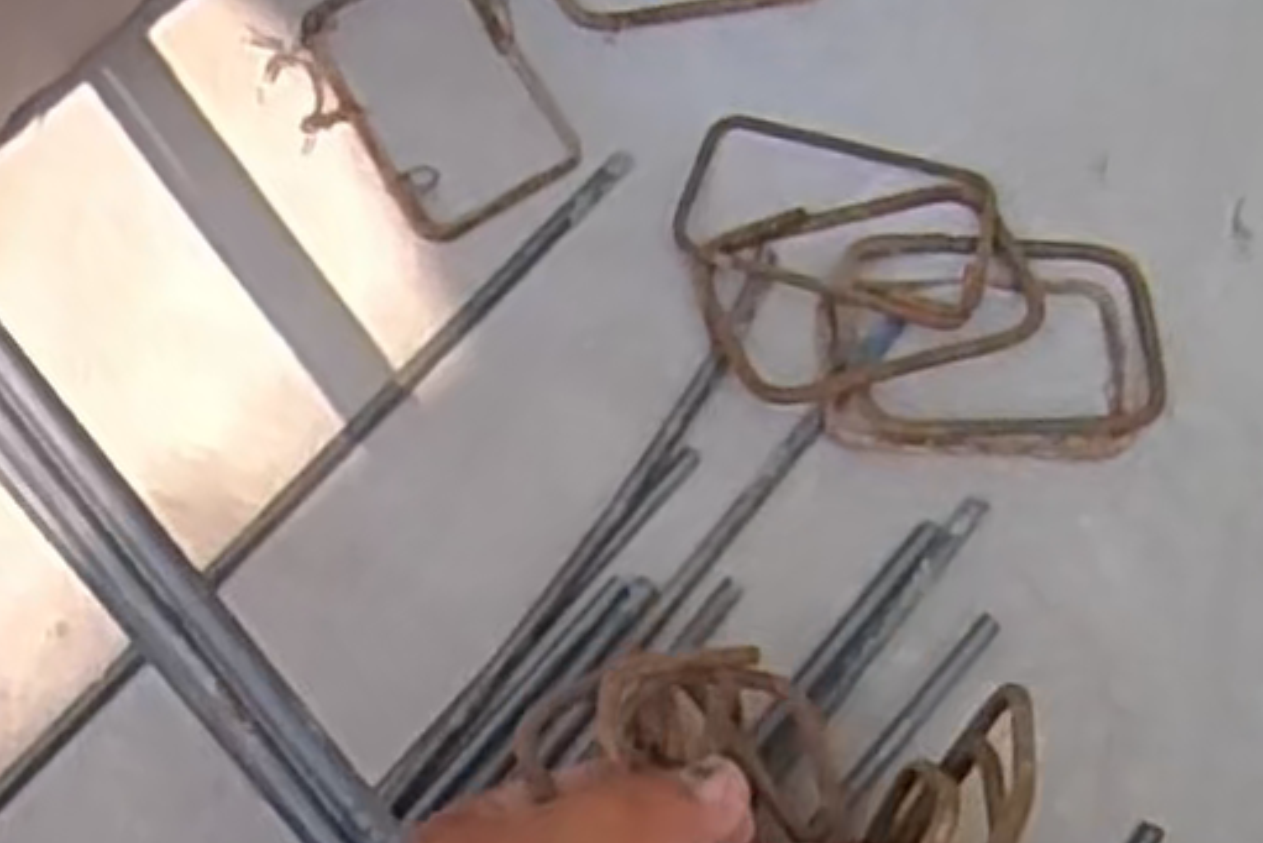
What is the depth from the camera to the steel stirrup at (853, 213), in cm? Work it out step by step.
Opposite edges: (680, 191), (985, 276)
True size parallel to the image plane ~ 10.2 cm
Apparent size = sqrt((985 - 680)**2 + (276 - 191)**2) = 317 px
Focal length ~ 1790 px
Depth = focal length * true size / apparent size = 1790 * 10.2 / 317 = 57.6 cm
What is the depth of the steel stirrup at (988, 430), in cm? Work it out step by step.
Opposite edges: (857, 388), (1166, 388)
True size parallel to the image plane ~ 9.9 cm
Apparent size = 1166 - 857 = 309 px
Depth = focal length * true size / apparent size = 1790 * 9.9 / 309 = 57.3 cm
